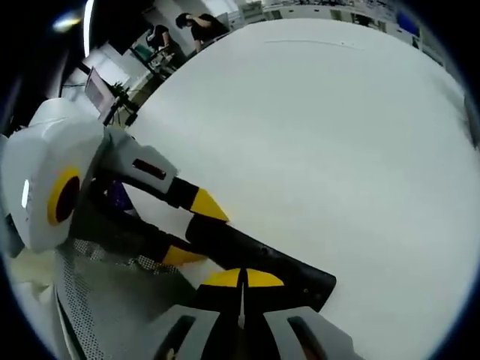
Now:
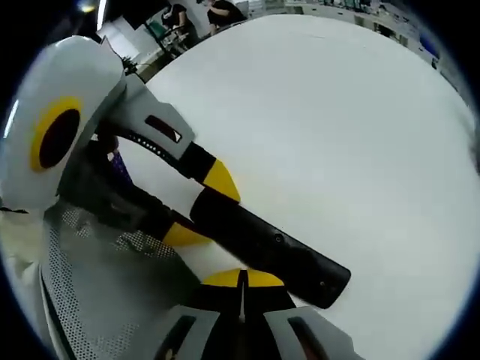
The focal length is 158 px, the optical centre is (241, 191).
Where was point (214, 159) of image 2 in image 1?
[197, 188]
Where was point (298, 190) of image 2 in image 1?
[278, 204]
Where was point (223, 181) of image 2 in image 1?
[208, 206]
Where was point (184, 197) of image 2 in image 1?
[180, 219]
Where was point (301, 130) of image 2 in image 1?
[278, 145]
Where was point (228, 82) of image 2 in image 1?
[211, 104]
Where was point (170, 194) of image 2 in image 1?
[167, 217]
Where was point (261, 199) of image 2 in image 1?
[245, 216]
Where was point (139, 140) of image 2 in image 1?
[129, 181]
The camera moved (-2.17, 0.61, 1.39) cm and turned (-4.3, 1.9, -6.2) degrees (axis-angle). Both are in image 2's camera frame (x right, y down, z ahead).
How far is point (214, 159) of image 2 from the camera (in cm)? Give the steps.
Match in image 1: (197, 188)
Lens distortion: small
Corrected for the turn = (197, 188) rotated by (4.3, -1.9, 6.2) degrees = (192, 171)
Shift in x = 192 - 214 = -22 px
Pixels from centre = 192 - 241 = -49 px
Depth = (focal length · move right - pixels from centre · move ahead) / shift = (158 · (-2.17) - (-49) · 1.39) / (-22) = (-342.86 - (-68.11)) / (-22) = -274.75 / (-22) = 12.5 cm
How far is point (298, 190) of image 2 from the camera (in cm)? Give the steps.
Match in image 1: (278, 204)
Lens distortion: small
Corrected for the turn = (278, 204) rotated by (4.3, -1.9, 6.2) degrees = (271, 196)
Shift in x = 271 - 298 = -27 px
Pixels from centre = 271 - 241 = 30 px
Depth = (focal length · move right - pixels from centre · move ahead) / shift = (158 · (-2.17) - 30 · 1.39) / (-27) = (-342.86 - 41.7) / (-27) = -384.56 / (-27) = 14.2 cm
